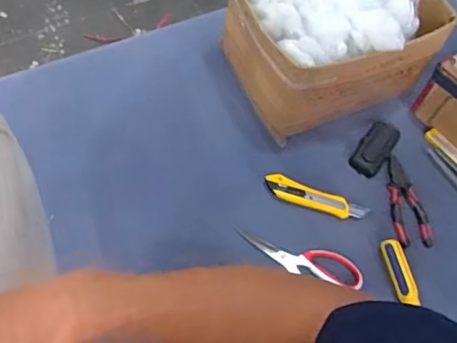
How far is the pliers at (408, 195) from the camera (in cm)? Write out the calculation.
Opposite edges: (395, 155), (426, 247)
Real span across the line of sight ~ 15.9 cm
Span in the image = sqrt((426 - 395)**2 + (247 - 155)**2) = 97 px
Focal length ~ 490 px
Depth = focal length * real span / span in the image = 490 * 15.9 / 97 = 80.3 cm
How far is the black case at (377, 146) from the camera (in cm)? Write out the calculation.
Opposite edges: (389, 124), (359, 174)
Real span across the line of sight ~ 10.2 cm
Span in the image = sqrt((389 - 359)**2 + (174 - 124)**2) = 58 px
Depth = focal length * real span / span in the image = 490 * 10.2 / 58 = 86.2 cm
